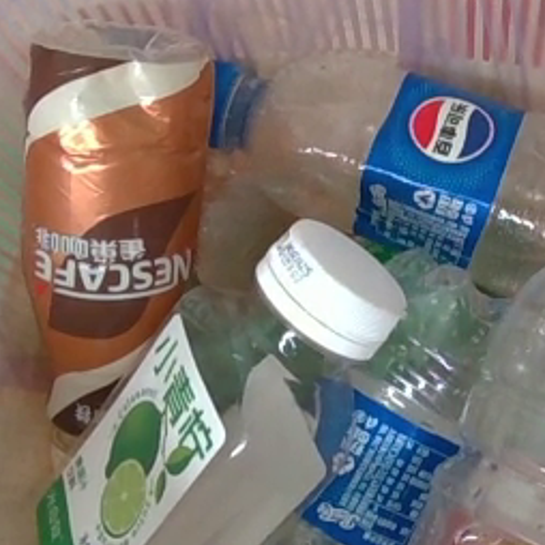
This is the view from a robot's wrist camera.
With the camera unmoved, the horizontal direction the blue-capped bottle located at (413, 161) must move in to be centred is left.
In this picture, the white cap located at (327, 286) is positioned, with respect to the blue-capped bottle, to the left.
In image terms, the vertical direction the white cap located at (327, 286) must move to reach the blue-capped bottle is up.
